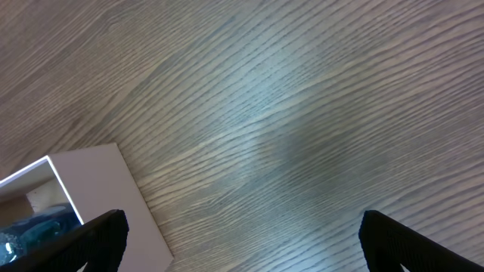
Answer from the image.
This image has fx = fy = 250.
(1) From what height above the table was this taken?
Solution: 0.312 m
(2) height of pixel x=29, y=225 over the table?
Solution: 0.079 m
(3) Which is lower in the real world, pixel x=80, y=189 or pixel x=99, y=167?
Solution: Pixel x=99, y=167
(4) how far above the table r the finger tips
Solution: 0.222 m
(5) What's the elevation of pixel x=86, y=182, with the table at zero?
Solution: 0.079 m
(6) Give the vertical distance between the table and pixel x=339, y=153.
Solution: 0.000 m
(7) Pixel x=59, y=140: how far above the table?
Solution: 0.000 m
